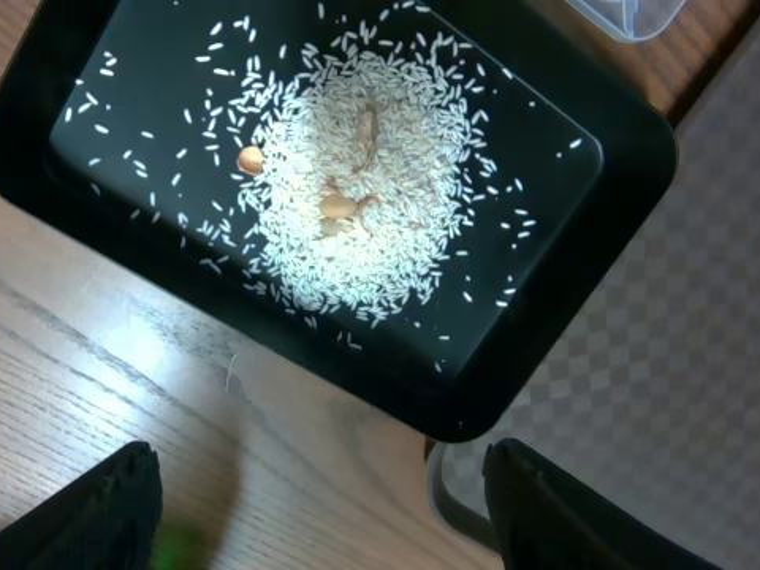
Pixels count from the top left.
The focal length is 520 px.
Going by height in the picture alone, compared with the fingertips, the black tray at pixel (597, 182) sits higher.
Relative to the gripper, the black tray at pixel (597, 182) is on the right.
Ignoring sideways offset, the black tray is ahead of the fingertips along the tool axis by 8.0 inches.
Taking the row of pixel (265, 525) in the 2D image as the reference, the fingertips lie above it.
